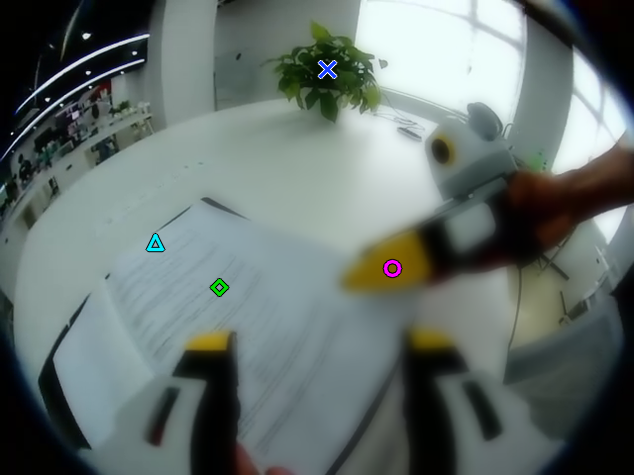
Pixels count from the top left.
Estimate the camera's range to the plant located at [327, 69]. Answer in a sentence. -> From the look of it, the plant located at [327, 69] is 49.4 centimetres from the camera.
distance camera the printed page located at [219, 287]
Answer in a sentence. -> Seen from the camera, the printed page located at [219, 287] lies at a depth of 17.5 centimetres.
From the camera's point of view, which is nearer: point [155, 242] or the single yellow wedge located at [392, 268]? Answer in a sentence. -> In the depth comparison of point [155, 242] and the single yellow wedge located at [392, 268], the closer one is the single yellow wedge located at [392, 268].
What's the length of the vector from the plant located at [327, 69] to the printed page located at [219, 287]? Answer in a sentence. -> A string stretched from the plant located at [327, 69] to the printed page located at [219, 287] would measure 66.2 centimetres.
